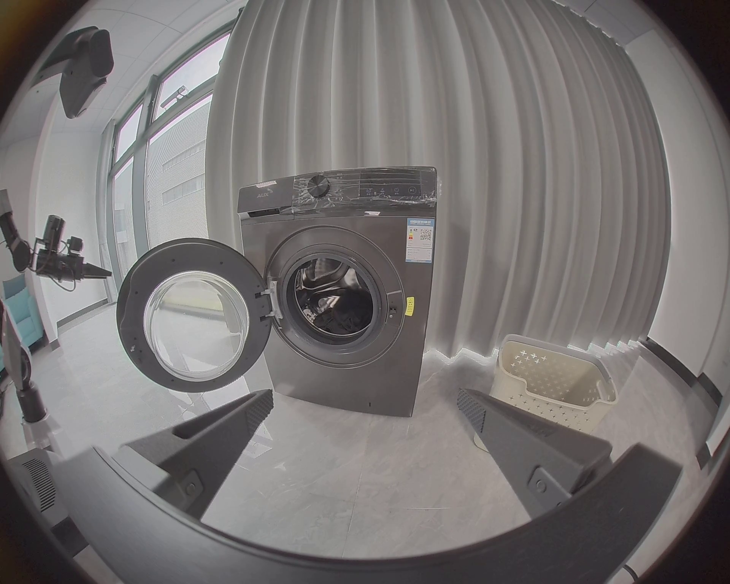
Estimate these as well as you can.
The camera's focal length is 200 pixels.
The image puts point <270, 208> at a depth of 0.51 metres.
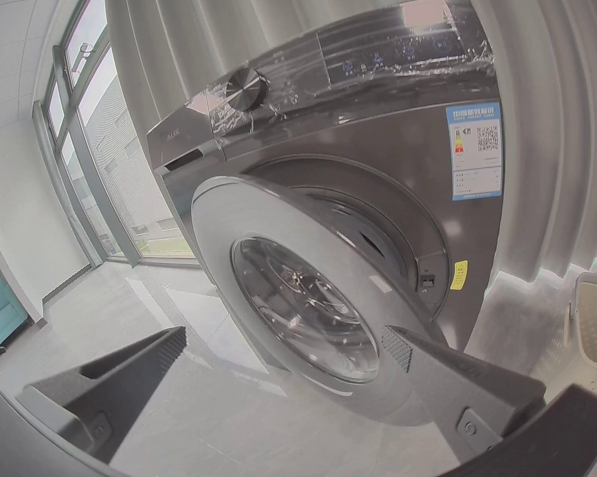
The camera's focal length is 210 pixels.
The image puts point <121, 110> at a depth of 1.13 metres.
